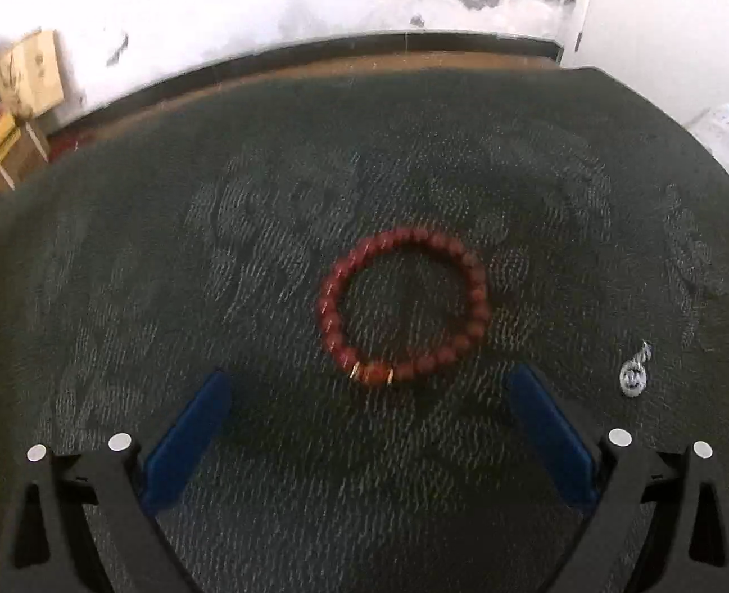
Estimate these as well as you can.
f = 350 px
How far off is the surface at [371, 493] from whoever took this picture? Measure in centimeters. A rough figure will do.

The surface at [371, 493] has a depth from the camera of 10 centimeters.

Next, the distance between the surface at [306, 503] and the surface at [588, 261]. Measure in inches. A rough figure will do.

The distance separating the surface at [306, 503] and the surface at [588, 261] is roughly 6 inches.

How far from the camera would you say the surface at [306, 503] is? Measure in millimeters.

From where the picture was taken, the surface at [306, 503] is about 97 millimeters away.

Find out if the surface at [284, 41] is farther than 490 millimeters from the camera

yes

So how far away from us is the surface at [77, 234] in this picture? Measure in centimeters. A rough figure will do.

The estimated depth of the surface at [77, 234] from the camera is 16 centimeters.

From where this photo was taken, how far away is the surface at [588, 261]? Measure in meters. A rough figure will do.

The surface at [588, 261] has a depth from the camera of 0.14 meters.

